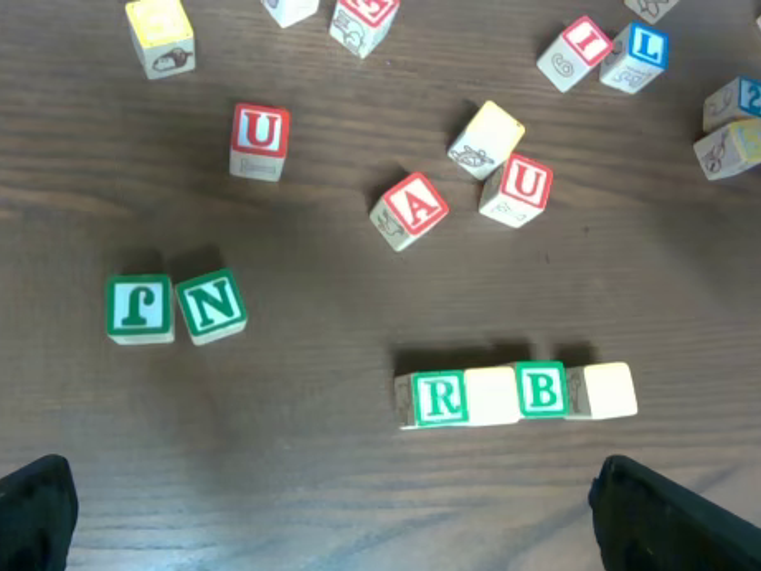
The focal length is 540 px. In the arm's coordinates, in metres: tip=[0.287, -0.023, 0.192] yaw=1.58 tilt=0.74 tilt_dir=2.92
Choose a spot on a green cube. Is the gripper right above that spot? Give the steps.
Green cube: at (139, 306)
Spot straight below the gripper: (249, 455)
Error right in the image ≈ -0.058 m
Error up in the image ≈ 0.071 m
Image right, in the arm's axes = (cos(yaw), sin(yaw)) = (cos(1.58), sin(1.58)) = (-0.009, 1.000)
Image up, in the arm's axes = (-sin(yaw), cos(yaw)) = (-1.000, -0.009)
Move = error right × image right + error up × image up = -0.058 × (-0.009, 1.000) + 0.071 × (-1.000, -0.009) = (-0.070, -0.059) m
Target = tip + move = (0.287, -0.023) + (-0.070, -0.059) = (0.217, -0.082) m
Distance to move = √((-0.070)² + (-0.059)²) = 0.092 m
Lined up (within 0.02 m)? 0.092 ≥ 0.02, so no
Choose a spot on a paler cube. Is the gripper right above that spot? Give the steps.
Paler cube: at (639, 58)
Spot straight below the gripper: (249, 455)
Error right in the image ≈ 0.250 m
Error up in the image ≈ 0.260 m
Image right, in the arm's axes = (cos(yaw), sin(yaw)) = (cos(1.58), sin(1.58)) = (-0.009, 1.000)
Image up, in the arm's axes = (-sin(yaw), cos(yaw)) = (-1.000, -0.009)
Move = error right × image right + error up × image up = 0.250 × (-0.009, 1.000) + 0.260 × (-1.000, -0.009) = (-0.262, 0.248) m
Target = tip + move = (0.287, -0.023) + (-0.262, 0.248) = (0.025, 0.225) m
Distance to move = √((-0.262)² + 0.248²) = 0.361 m
Lined up (within 0.02 m)? 0.361 ≥ 0.02, so no
